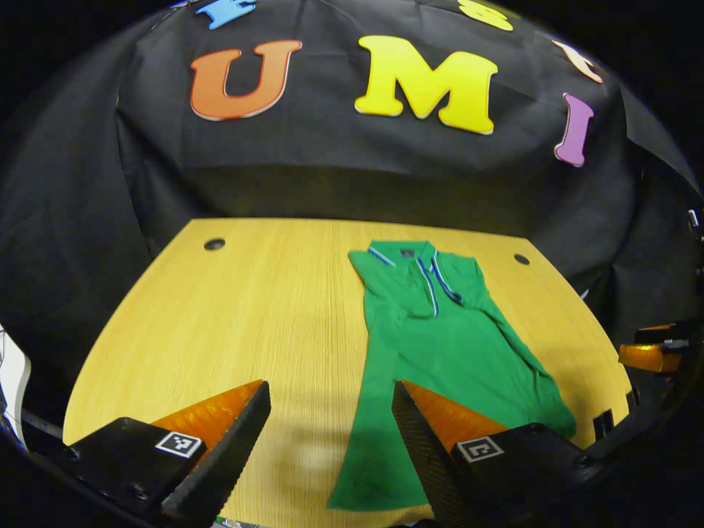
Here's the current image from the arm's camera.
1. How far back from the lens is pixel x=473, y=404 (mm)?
Maybe 198mm.
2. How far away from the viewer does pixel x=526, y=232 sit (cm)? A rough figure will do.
61cm.
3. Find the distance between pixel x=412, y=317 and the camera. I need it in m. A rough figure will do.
Approximately 0.31m.
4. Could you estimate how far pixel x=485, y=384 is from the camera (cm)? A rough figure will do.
Close to 22cm.
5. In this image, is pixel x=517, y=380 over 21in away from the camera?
No
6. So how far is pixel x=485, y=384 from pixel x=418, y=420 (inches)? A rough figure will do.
About 9in apart.
